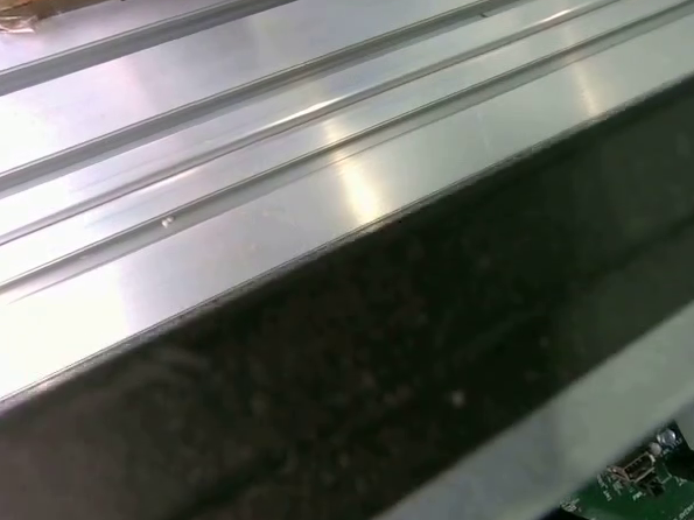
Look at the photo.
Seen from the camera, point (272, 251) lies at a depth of 19.6 cm.
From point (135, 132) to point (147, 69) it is 2.9 cm.
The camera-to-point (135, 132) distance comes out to 19.1 cm.
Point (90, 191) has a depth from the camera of 18.5 cm.
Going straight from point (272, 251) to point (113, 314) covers 6.7 cm.
